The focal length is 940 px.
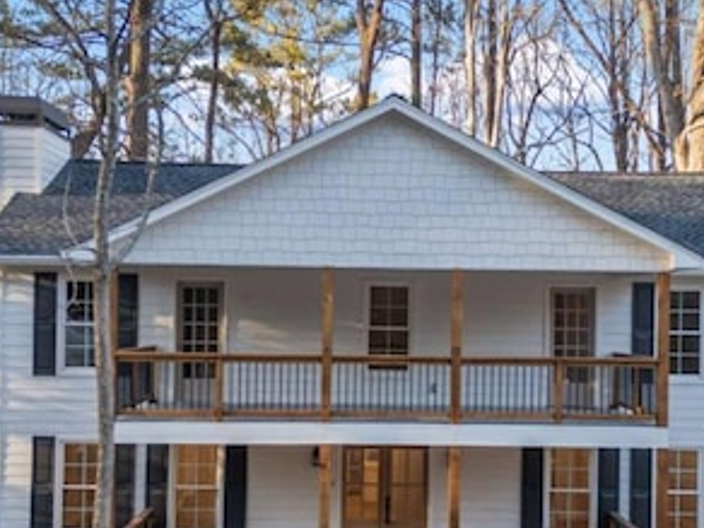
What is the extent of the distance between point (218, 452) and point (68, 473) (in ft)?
6.93

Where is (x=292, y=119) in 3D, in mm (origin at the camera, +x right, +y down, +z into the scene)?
(-1584, -3936, 26197)

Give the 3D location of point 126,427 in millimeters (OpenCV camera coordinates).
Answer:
(-2848, 2095, 11970)

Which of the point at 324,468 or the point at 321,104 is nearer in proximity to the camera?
the point at 324,468

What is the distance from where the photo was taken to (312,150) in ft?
41.0

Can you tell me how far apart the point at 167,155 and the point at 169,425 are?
55.2 ft

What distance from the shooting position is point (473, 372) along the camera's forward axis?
13.7m

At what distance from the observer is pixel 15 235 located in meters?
13.6

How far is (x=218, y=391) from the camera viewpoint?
1207 cm

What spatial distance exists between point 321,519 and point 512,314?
4477mm

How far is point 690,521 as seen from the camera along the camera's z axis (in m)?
13.6

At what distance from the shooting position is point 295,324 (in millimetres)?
14368

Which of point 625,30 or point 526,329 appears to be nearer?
point 526,329

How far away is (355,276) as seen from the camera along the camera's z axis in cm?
1423

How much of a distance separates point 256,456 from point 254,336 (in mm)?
1820

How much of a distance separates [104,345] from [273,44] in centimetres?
1729

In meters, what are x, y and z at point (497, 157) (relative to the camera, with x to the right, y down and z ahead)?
(1.91, -1.37, 12.19)

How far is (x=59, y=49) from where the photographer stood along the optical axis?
68.2 ft

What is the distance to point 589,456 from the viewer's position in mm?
13958

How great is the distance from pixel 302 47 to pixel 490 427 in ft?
50.2

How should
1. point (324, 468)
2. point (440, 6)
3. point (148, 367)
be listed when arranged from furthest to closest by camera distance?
point (440, 6) > point (148, 367) > point (324, 468)

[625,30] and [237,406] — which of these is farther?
[625,30]

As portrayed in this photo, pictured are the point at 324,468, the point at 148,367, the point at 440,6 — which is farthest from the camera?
the point at 440,6
